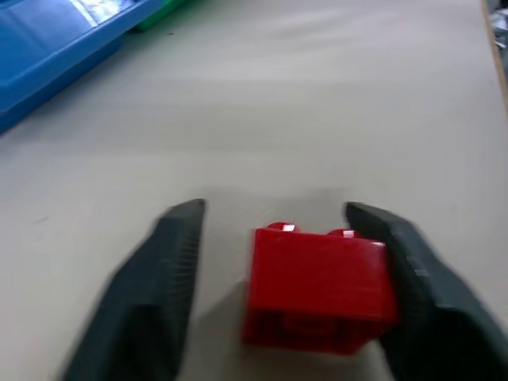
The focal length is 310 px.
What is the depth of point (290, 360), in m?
0.079
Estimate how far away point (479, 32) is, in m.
0.221
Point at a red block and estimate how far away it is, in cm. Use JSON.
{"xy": [321, 293], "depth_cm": 6.5}
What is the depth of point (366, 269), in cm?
7.2
